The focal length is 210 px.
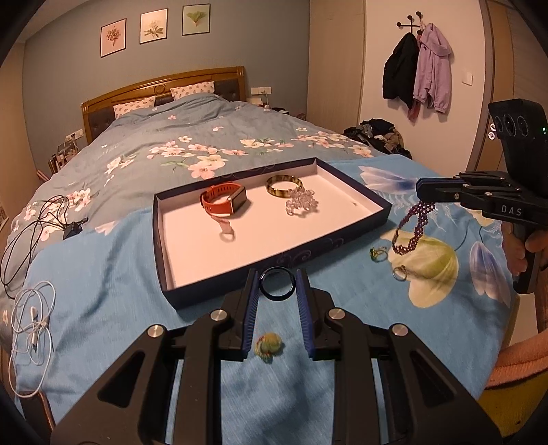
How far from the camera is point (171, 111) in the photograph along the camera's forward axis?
1.448 metres

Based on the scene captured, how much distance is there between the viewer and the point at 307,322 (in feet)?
0.257

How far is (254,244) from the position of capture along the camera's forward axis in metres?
0.248

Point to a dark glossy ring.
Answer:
(277, 284)

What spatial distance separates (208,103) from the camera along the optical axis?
5.110ft

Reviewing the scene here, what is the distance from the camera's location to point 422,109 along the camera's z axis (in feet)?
3.914

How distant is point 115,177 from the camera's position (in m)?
0.503

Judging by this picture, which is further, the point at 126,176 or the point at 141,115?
the point at 141,115

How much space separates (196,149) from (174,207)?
52.9 centimetres

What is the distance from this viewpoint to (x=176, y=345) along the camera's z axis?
65mm

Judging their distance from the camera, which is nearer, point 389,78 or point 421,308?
point 421,308

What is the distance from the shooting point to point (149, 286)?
188mm

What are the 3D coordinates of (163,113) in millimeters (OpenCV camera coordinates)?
(-950, -905, 1423)

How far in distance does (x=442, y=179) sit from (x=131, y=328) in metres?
0.327

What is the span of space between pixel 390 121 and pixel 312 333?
198.7 centimetres

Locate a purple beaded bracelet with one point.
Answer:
(412, 228)

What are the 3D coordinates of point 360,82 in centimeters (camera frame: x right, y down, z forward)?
(81.9, -134.9, 161.5)

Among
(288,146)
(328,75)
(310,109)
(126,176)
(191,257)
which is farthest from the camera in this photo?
(310,109)

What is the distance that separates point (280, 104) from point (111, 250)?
2.587 meters
